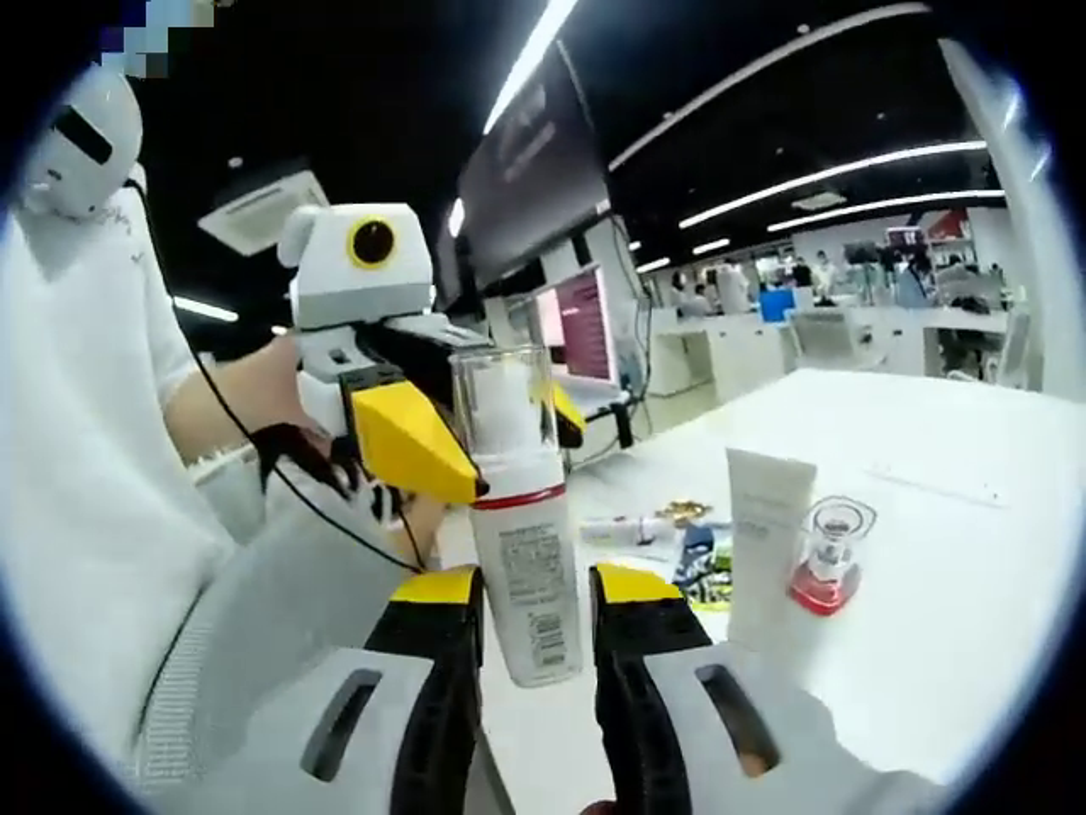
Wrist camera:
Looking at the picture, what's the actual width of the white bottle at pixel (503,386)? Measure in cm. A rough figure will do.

3 cm

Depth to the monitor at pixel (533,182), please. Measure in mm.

580 mm

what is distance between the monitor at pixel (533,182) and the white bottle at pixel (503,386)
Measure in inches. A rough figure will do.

25 in

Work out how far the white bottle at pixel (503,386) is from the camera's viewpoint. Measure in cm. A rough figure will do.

9 cm

